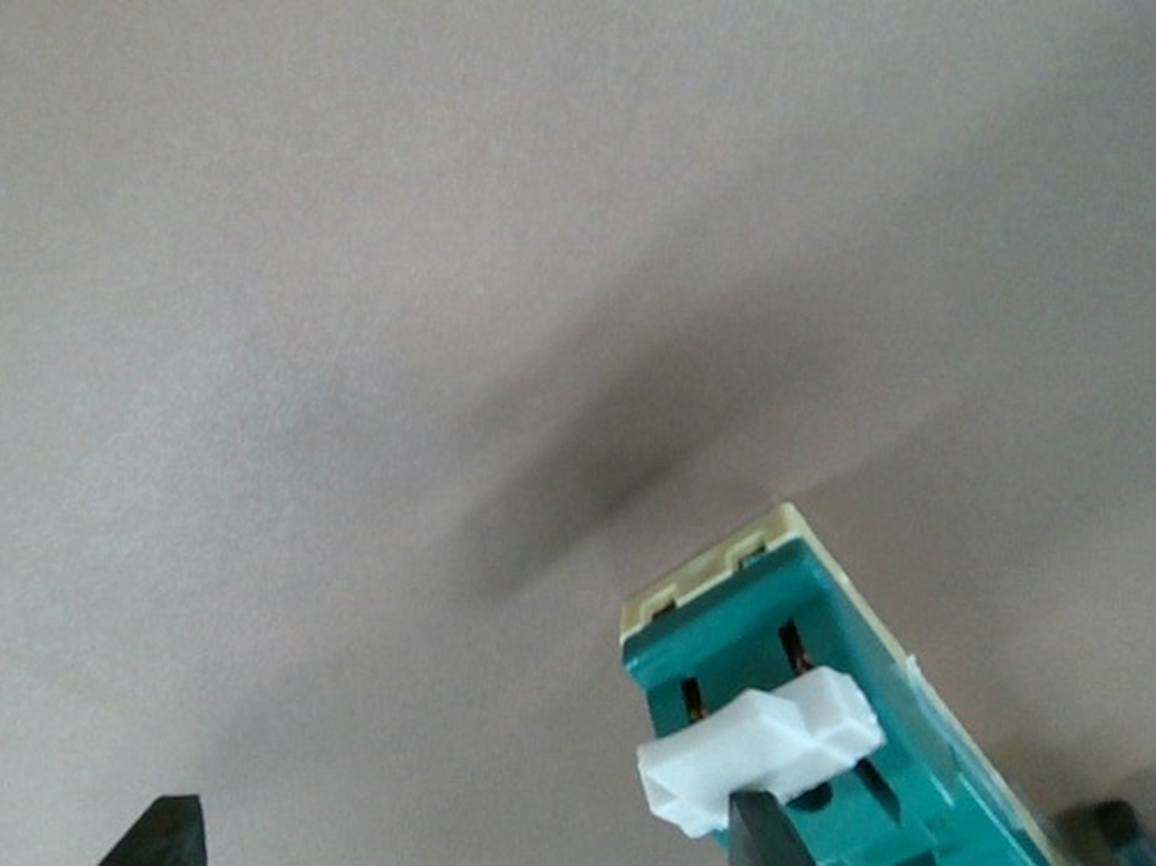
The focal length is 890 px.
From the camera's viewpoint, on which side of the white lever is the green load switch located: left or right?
right
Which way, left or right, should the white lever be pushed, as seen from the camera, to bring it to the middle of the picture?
left
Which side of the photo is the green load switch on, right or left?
right
